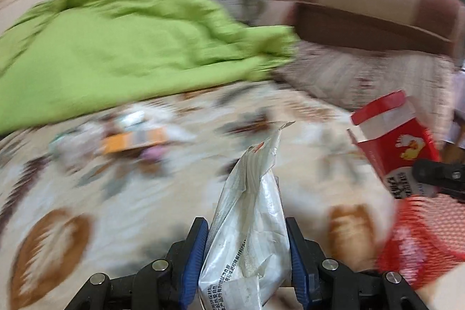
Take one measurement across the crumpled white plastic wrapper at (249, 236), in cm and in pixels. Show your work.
Physical size ≈ 3.9 cm
Edges: (210, 229), (289, 244)
Size in the image = √((289 − 210)² + (244 − 229)²) = 80 px
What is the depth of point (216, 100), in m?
0.53
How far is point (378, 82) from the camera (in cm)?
51.7
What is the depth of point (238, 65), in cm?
63.6
